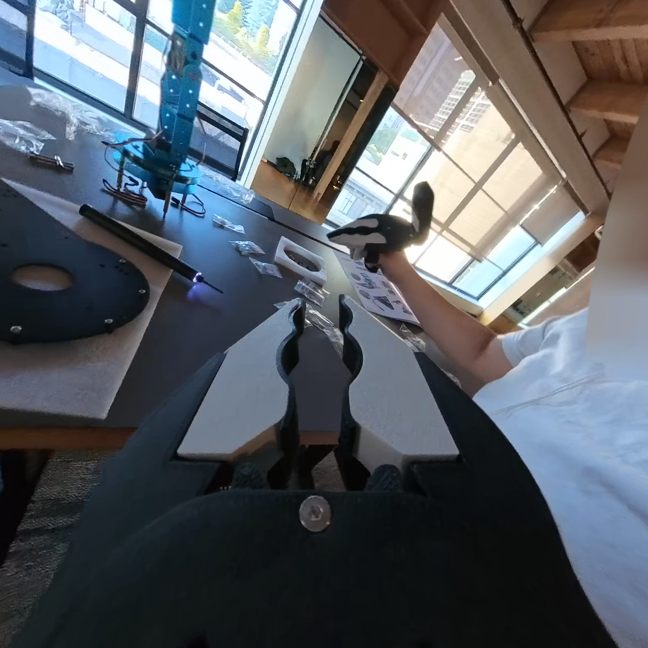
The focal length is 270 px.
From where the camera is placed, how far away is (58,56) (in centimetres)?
240.7

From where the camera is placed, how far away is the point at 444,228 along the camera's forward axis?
15.628 ft

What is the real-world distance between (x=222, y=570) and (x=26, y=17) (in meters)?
2.932

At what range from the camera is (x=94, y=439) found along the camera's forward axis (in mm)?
199

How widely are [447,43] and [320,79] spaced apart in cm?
156.5

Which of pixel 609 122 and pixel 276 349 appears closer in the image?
pixel 276 349

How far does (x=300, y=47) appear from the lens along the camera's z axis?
2.393m

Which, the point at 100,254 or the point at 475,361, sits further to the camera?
the point at 475,361

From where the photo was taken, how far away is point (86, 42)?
2392mm

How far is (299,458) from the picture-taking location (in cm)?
135.8

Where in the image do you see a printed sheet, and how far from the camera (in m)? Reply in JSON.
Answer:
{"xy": [379, 294], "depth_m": 0.718}

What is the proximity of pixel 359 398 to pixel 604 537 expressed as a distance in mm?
278

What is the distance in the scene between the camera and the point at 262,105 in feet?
9.934

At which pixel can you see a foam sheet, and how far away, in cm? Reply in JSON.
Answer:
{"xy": [70, 368], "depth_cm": 21.1}

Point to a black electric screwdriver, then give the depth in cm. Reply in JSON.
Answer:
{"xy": [140, 242], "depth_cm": 34.3}

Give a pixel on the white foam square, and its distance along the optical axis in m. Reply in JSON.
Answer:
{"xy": [301, 262], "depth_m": 0.610}

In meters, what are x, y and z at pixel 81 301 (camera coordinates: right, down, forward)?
(-0.221, -0.021, 0.247)

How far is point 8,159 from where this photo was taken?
1.147 feet

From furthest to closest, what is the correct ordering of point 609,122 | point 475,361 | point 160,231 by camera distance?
1. point 609,122
2. point 475,361
3. point 160,231

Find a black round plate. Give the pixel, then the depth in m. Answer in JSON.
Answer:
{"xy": [66, 281], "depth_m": 0.260}

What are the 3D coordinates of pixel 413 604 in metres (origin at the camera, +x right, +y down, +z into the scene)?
(0.013, 0.041, 0.040)

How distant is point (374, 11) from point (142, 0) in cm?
201.3
